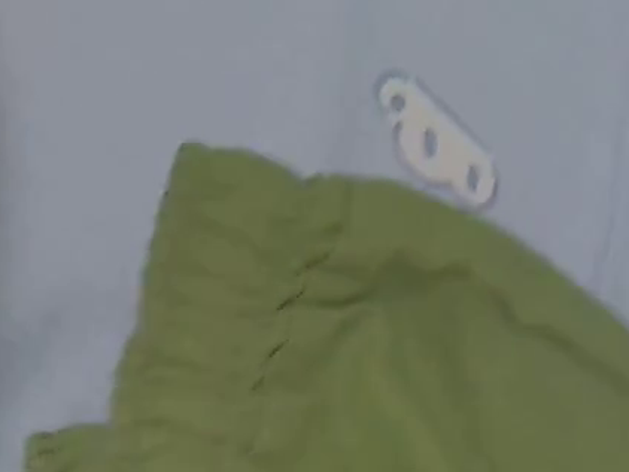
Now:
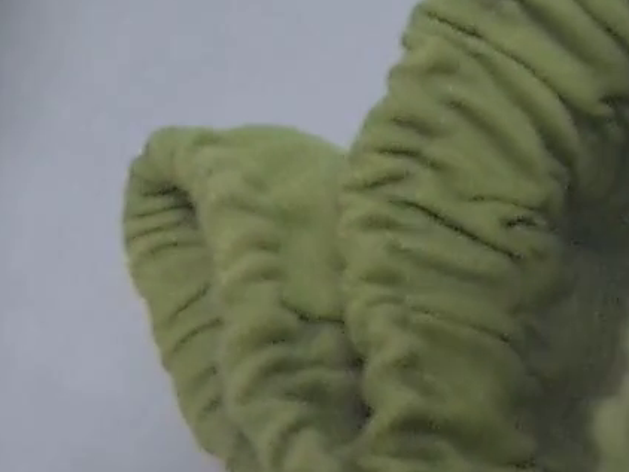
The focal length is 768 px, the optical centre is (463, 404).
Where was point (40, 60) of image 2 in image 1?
out of view
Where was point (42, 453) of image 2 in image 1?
out of view
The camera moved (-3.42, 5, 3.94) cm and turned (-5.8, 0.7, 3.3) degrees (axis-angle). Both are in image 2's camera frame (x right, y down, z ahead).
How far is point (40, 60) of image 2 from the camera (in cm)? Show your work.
Same point in image 1: out of view, so can't triangulate
Depth ≈ 10.1 cm
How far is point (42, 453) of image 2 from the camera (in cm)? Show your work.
Same point in image 1: out of view, so can't triangulate
Depth ≈ 9.4 cm
